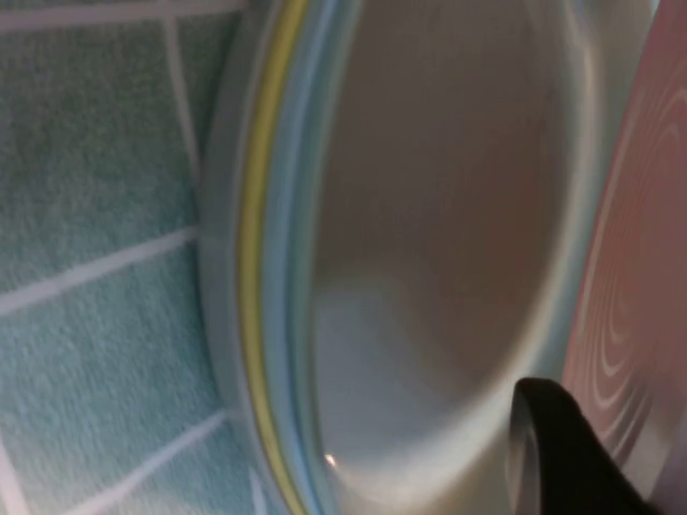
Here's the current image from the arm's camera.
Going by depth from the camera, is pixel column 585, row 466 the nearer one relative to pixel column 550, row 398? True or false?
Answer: true
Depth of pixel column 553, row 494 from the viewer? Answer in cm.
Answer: 7.9
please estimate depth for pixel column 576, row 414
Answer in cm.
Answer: 9.9
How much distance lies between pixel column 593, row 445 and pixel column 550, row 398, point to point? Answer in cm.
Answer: 1.5
